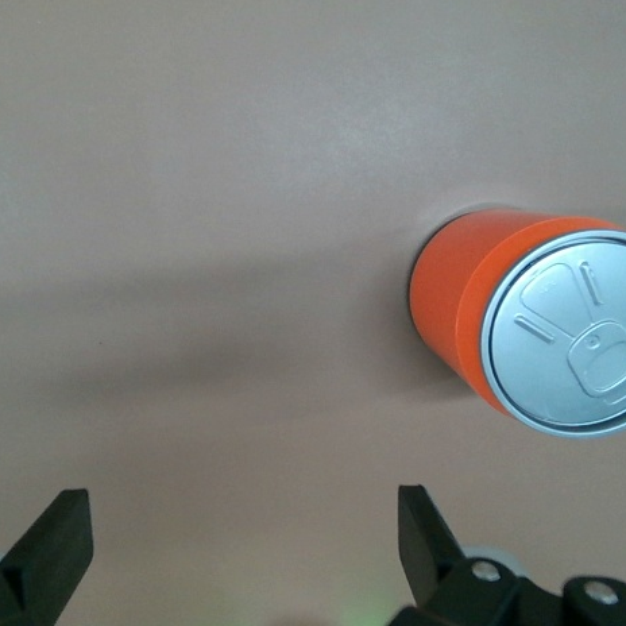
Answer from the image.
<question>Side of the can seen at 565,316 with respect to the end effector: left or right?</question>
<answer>right</answer>
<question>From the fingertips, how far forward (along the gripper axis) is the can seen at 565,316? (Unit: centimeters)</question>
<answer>23</answer>
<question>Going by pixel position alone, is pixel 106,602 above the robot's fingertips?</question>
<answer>no</answer>
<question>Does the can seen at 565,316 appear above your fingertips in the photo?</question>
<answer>yes</answer>
